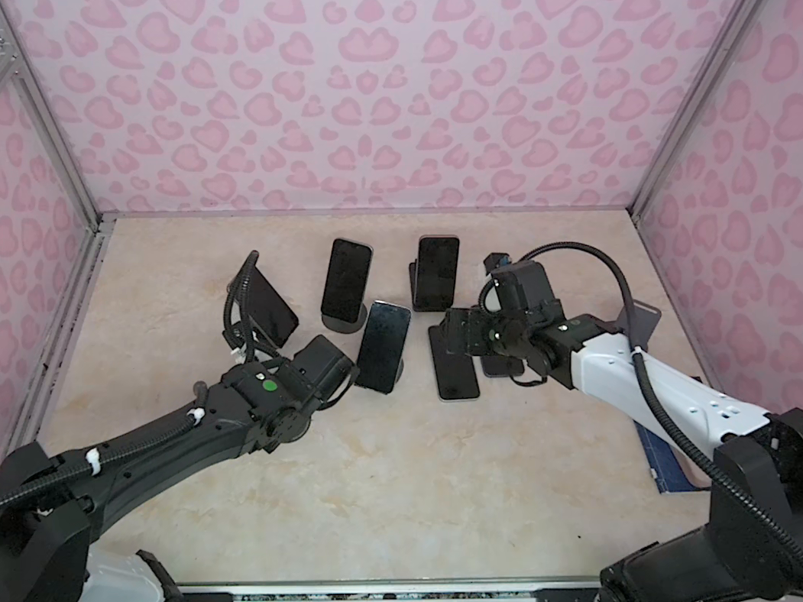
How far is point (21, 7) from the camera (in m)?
0.911
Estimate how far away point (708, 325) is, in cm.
107.0
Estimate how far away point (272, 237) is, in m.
1.188
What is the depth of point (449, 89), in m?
1.046
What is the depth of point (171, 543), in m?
0.817
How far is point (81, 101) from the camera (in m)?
1.050
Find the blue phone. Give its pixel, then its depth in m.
(451, 341), 0.819 m
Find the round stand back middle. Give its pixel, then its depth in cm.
(338, 324), 104.4 cm
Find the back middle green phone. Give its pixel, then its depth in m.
(348, 263), 0.968 m
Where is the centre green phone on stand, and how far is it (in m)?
(385, 333), 0.940 m
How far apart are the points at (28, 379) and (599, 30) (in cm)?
116.3
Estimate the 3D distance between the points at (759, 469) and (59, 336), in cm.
105.9
